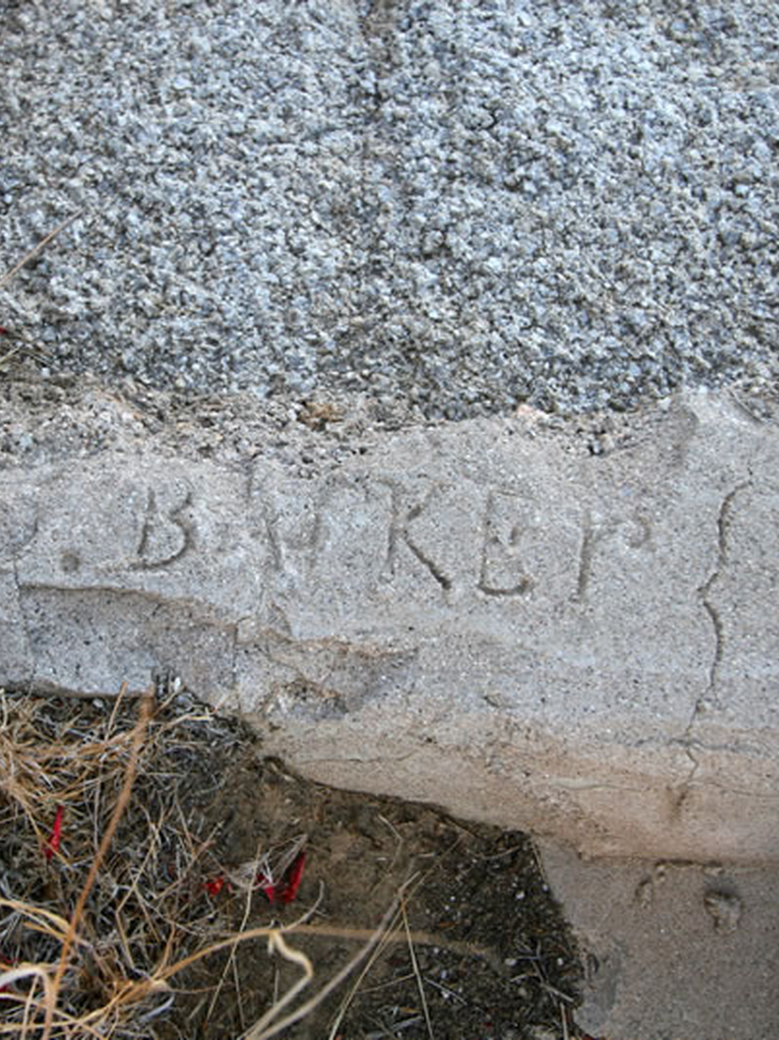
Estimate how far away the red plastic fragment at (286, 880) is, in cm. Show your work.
Edge pixels: (306, 855), (269, 899)
Physical size ~ 3.0 cm
Size in pixels = sqrt((306 - 269)**2 + (899 - 855)**2) = 57 px
Focal length ~ 1270 px
Distance = focal length * physical size / size in pixels = 1270 * 3.0 / 57 = 66.8 cm
